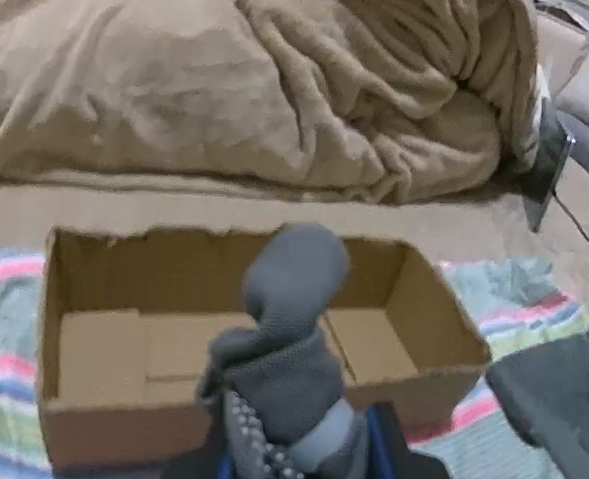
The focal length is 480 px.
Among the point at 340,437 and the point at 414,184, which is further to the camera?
the point at 414,184

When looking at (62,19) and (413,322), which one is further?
(62,19)

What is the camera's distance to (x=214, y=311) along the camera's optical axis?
328mm

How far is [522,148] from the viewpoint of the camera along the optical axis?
743mm

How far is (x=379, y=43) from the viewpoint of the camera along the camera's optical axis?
1.709 feet

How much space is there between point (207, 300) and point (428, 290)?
156 millimetres

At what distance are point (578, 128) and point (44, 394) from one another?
1.471 metres

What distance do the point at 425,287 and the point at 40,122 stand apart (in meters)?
0.377

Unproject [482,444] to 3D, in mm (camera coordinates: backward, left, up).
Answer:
(-293, -132, -140)

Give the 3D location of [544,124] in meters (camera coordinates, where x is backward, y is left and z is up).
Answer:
(-0.769, -0.447, 0.219)

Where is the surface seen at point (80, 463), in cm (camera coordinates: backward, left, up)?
(-20.8, 11.1, -11.2)

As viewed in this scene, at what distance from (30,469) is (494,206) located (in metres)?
0.725

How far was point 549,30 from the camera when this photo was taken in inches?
60.28

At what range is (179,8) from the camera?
1.621 ft

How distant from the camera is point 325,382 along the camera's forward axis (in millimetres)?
104

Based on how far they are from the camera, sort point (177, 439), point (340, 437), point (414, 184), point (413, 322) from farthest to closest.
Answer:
1. point (414, 184)
2. point (413, 322)
3. point (177, 439)
4. point (340, 437)

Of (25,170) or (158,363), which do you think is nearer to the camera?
(158,363)

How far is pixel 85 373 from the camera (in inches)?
10.16

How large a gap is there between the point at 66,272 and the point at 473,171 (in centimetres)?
57.8

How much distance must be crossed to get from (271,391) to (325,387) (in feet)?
0.039

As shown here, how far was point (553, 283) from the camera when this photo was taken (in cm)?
46.4

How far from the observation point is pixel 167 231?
28.7 centimetres

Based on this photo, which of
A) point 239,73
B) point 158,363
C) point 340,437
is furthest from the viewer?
point 239,73
